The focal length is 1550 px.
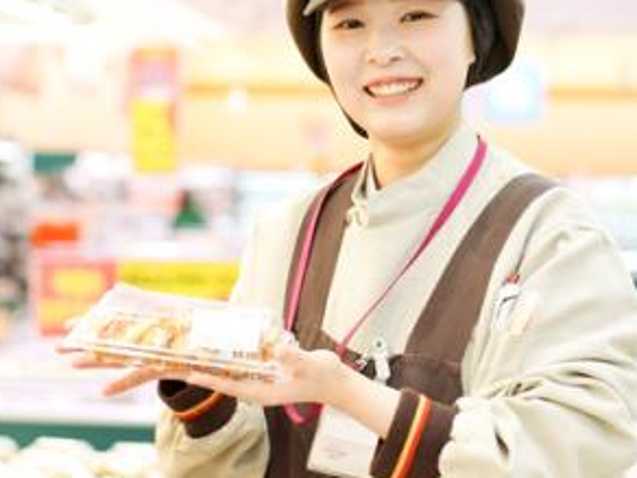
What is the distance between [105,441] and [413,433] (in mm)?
4722

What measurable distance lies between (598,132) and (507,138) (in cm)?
144

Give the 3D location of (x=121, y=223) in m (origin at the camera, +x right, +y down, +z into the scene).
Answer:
(-2.26, -0.17, 17.67)

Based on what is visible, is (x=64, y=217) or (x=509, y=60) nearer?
(x=509, y=60)

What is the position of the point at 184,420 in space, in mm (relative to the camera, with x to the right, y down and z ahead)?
(-186, 252, 2143)

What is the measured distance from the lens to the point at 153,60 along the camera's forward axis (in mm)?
10814

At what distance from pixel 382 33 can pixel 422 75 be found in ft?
0.26

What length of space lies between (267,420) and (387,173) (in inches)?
16.0

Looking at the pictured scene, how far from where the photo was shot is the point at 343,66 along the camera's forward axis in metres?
2.20

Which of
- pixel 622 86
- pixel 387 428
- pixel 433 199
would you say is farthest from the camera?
pixel 622 86

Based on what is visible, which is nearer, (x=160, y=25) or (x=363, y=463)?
(x=363, y=463)

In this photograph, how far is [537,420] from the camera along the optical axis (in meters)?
1.91

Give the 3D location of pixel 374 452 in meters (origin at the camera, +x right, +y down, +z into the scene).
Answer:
(0.07, 0.26, 1.91)

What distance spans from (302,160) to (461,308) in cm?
2150

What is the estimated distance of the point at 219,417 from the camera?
2137 mm

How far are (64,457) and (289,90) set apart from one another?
19245 millimetres

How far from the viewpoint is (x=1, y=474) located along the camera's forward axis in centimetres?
450

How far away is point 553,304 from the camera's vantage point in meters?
2.03

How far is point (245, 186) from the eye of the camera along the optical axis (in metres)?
26.5

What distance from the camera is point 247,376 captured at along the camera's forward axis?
1.86m

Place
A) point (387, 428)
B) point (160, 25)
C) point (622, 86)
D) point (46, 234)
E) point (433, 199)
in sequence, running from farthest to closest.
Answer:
point (622, 86) > point (46, 234) > point (160, 25) > point (433, 199) > point (387, 428)

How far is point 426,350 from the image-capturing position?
2.11 m

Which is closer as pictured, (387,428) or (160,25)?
(387,428)
